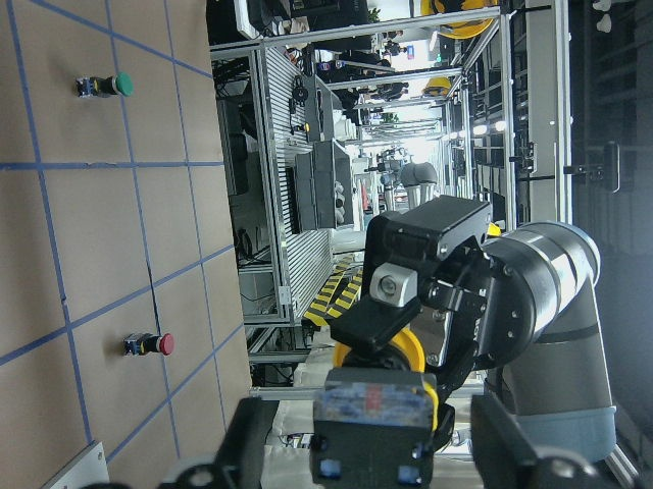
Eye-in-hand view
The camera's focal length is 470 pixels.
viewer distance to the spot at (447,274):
26 cm
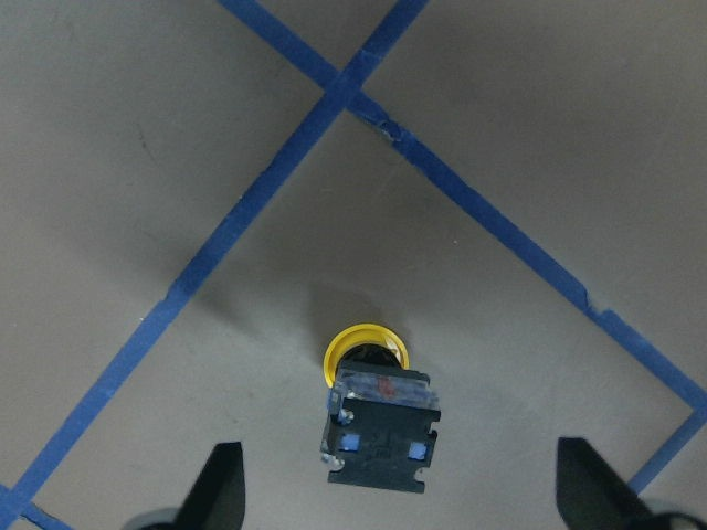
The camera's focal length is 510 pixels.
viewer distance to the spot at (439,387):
24 cm
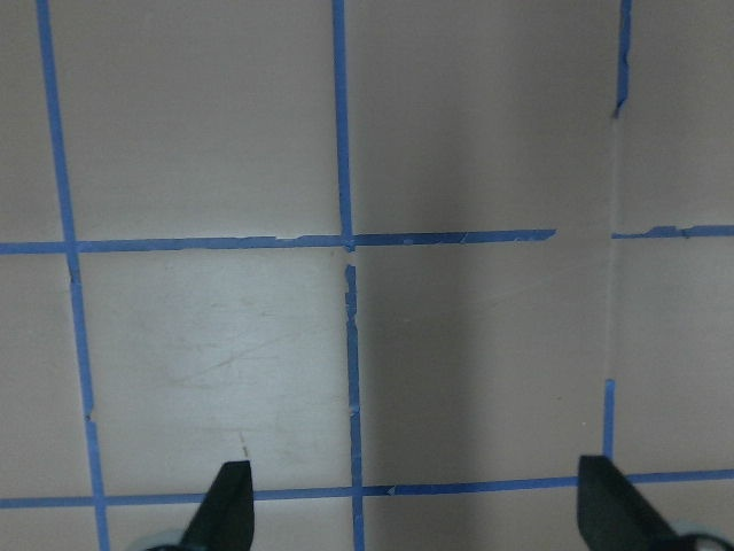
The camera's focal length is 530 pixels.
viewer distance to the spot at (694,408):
51 cm
